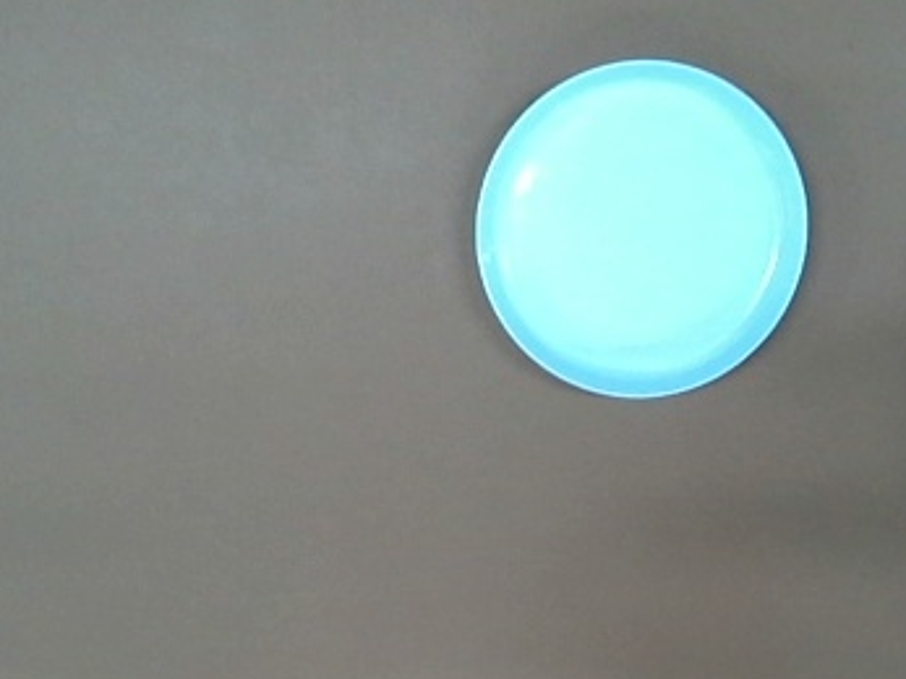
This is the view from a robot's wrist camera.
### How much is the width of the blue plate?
about 18.6 centimeters

